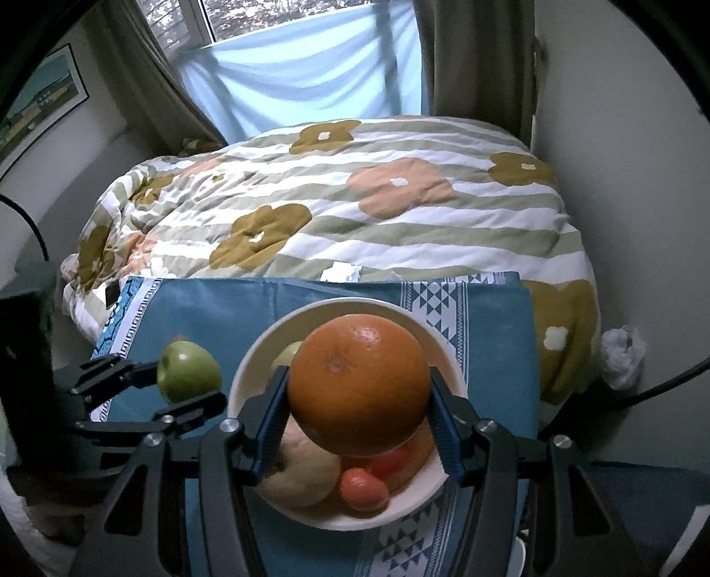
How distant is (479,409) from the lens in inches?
7.99

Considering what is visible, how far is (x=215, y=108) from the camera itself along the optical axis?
1.133 meters

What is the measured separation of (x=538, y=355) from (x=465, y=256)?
337 mm

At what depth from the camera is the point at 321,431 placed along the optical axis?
0.084 m

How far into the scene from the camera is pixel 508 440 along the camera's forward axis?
0.205 ft

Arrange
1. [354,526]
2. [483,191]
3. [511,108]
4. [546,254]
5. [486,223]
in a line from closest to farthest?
[354,526]
[546,254]
[486,223]
[483,191]
[511,108]

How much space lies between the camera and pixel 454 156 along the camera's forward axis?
71.4cm

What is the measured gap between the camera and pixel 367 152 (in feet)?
2.615

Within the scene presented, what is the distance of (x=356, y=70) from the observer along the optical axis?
3.169 feet

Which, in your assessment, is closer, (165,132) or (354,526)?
(354,526)

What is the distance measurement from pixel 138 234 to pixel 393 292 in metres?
1.104

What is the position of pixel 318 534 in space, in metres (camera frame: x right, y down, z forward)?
(-0.031, 0.196, 0.168)

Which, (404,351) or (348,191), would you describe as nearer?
(404,351)

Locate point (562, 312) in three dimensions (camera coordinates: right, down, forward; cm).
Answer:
(38.2, 1.6, 39.5)

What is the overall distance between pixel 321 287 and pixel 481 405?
0.209 meters

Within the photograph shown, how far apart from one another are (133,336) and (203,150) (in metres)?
1.436

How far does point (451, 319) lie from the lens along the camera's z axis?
256 mm

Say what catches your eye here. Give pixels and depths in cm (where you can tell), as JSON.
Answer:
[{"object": "held green apple", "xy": [189, 371], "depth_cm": 14.9}, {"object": "bowl", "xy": [262, 355], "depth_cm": 24.2}, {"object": "blue patterned cloth", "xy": [213, 306], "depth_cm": 32.1}, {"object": "crumpled plastic bag", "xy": [621, 355]}, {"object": "floral striped quilt", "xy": [355, 213], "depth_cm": 64.5}, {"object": "large orange", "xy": [357, 384], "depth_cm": 8.2}]
